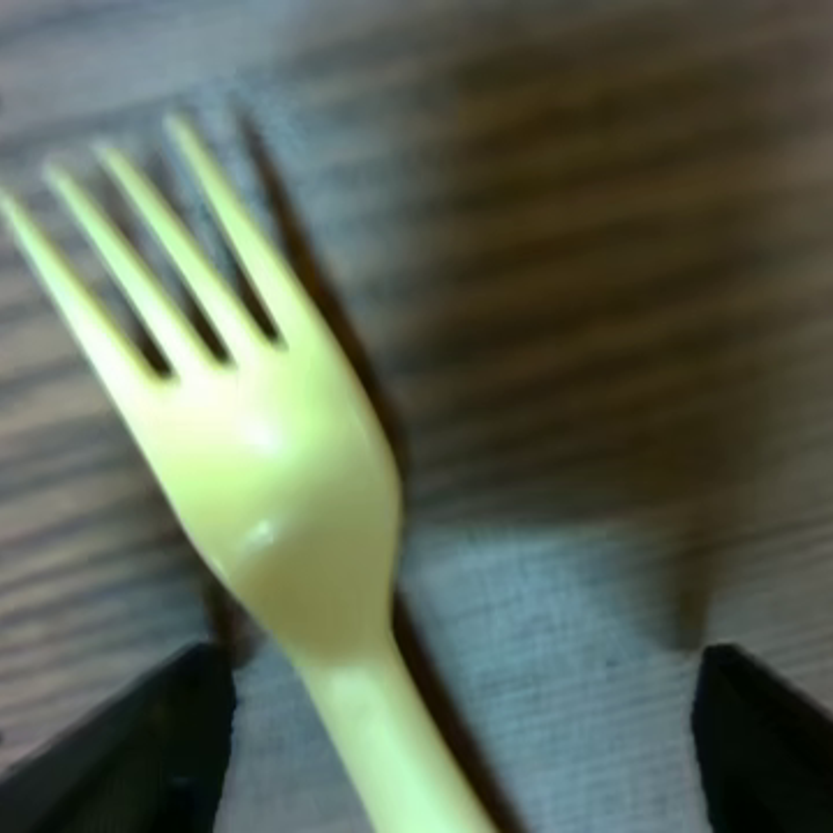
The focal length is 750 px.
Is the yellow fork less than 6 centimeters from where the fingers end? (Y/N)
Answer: Y
